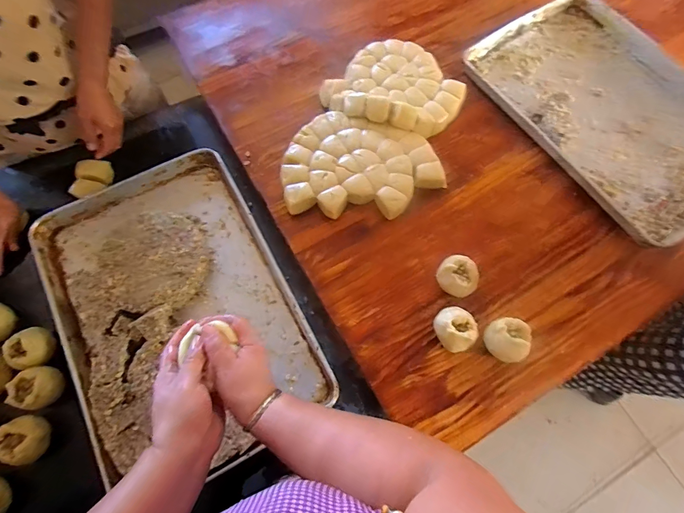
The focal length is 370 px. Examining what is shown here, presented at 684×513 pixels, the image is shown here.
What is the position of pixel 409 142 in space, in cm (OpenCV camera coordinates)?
(14.3, -24.1, 79.3)

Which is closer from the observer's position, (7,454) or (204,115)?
(7,454)

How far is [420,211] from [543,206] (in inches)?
10.21

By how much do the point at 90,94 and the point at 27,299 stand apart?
0.448 m

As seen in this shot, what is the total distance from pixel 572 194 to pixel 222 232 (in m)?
0.756

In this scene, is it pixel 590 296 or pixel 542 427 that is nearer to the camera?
pixel 590 296

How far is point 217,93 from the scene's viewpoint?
88.7 cm

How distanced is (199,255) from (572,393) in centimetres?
137.0

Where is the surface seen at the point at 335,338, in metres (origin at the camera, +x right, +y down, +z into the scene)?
(-0.013, 0.165, 0.753)

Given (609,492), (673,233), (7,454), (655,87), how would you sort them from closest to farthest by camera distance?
(7,454)
(673,233)
(655,87)
(609,492)

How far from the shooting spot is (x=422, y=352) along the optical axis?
686mm

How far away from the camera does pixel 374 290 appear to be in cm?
72.4

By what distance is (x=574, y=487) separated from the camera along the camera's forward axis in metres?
1.265

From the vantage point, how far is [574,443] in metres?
1.313

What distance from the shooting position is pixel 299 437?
39.2 cm

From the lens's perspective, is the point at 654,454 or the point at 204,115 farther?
the point at 654,454

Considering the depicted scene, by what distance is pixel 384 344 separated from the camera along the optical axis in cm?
68.9

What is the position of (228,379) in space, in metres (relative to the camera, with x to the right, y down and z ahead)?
(-0.126, 0.136, 0.414)

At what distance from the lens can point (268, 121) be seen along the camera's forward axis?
0.869m

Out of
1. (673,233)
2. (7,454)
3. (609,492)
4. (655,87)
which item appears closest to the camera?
(7,454)

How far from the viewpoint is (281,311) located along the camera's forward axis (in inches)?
29.59

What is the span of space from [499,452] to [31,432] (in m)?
1.279

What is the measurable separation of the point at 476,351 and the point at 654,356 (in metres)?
0.430
